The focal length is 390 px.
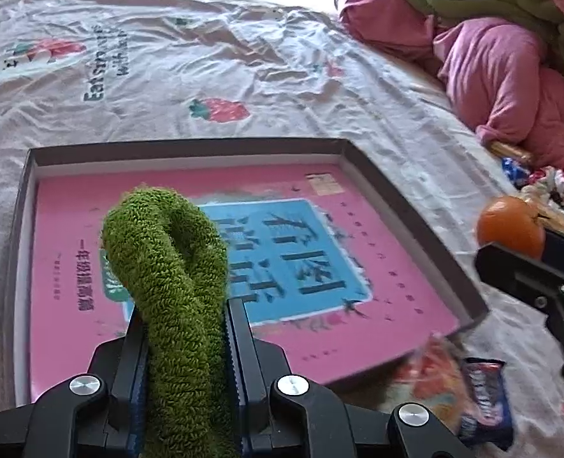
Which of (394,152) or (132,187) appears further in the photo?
(394,152)

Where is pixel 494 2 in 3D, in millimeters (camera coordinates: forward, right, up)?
(669, 501, 470)

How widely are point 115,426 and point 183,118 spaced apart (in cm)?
37.8

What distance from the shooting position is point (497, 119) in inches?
24.24

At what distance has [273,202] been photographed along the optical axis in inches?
13.14

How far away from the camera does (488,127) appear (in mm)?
631

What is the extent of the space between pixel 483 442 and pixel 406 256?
0.548 ft

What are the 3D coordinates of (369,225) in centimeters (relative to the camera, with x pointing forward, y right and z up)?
(34.5, 7.8, 0.3)

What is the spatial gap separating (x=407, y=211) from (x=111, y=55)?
1.396 ft

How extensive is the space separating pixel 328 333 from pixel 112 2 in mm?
751

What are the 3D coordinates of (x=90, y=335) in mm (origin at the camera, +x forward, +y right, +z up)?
(199, -106, -62)

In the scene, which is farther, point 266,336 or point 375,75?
point 375,75

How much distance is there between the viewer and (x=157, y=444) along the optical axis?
0.279 feet

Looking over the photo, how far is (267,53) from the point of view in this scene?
61.1 centimetres

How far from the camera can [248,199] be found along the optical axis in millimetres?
328

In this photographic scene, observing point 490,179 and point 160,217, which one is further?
point 490,179

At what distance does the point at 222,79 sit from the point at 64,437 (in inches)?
19.83

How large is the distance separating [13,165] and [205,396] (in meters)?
0.292

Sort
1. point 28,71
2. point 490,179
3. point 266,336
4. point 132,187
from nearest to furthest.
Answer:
point 266,336
point 132,187
point 28,71
point 490,179

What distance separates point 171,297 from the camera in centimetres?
9.7

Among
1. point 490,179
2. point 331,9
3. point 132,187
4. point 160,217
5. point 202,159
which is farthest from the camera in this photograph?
point 331,9

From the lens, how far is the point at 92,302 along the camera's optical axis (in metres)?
0.215

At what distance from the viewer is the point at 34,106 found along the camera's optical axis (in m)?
0.338
